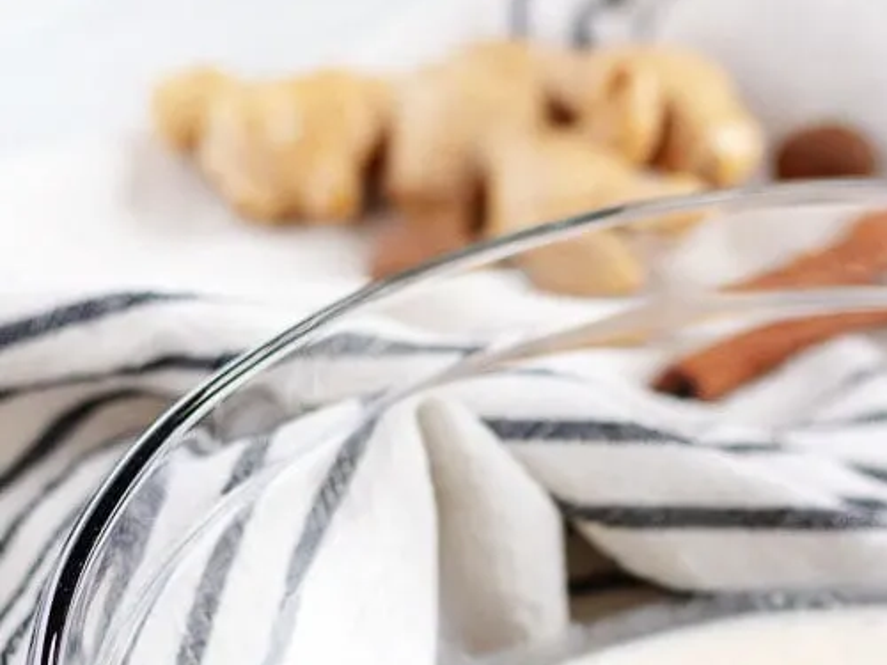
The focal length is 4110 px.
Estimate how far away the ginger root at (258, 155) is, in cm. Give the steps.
Edges: (152, 119), (389, 122)
Real size ~ 6.9 cm
Size in the image = sqrt((389 - 152)**2 + (122 - 119)**2) = 237 px
Distance from the camera = focal length * real size / size in the image = 4110 * 6.9 / 237 = 119.7 cm
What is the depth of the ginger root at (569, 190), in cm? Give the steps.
Edges: (486, 192), (697, 192)
Real size ~ 6.0 cm
Size in the image = 697 - 486 = 211 px
Distance from the camera = focal length * real size / size in the image = 4110 * 6.0 / 211 = 116.9 cm
